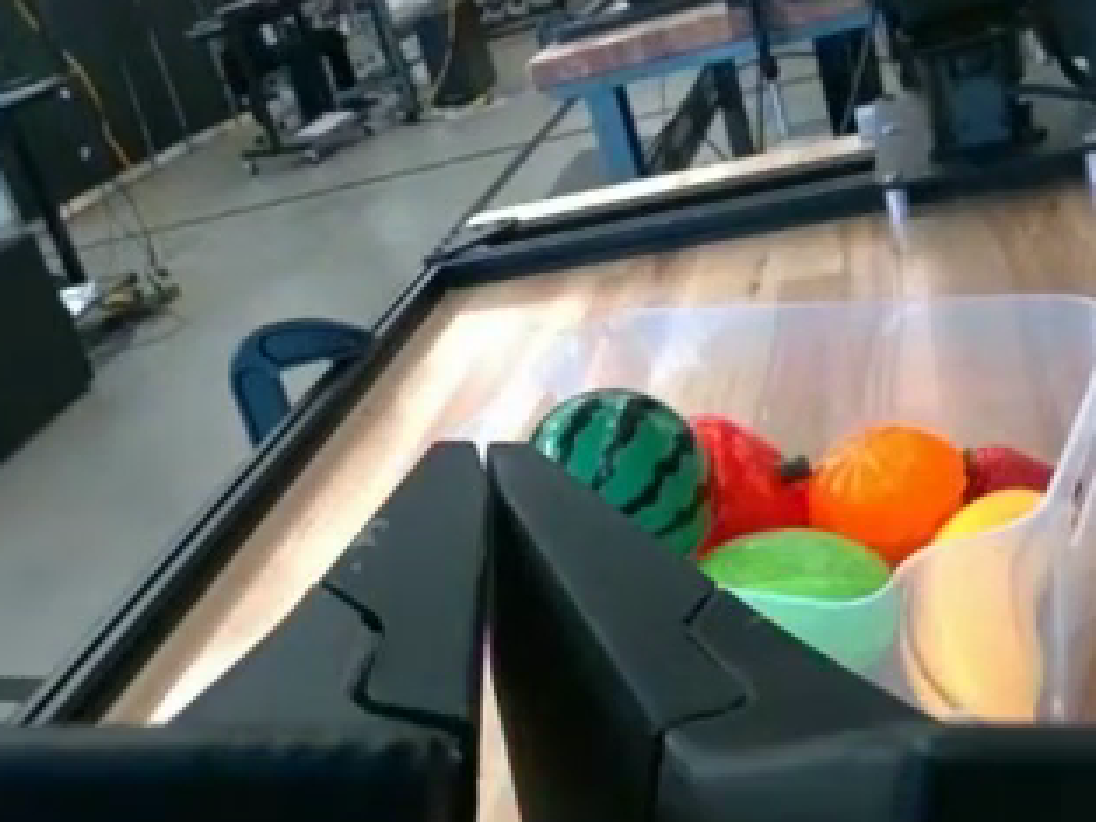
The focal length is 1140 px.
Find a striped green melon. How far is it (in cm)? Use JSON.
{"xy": [611, 435], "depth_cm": 34.6}
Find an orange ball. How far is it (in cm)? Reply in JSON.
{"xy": [891, 470], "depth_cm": 35.2}
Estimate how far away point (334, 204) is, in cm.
459.0
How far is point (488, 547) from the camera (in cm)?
8.5
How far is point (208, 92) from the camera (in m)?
5.38
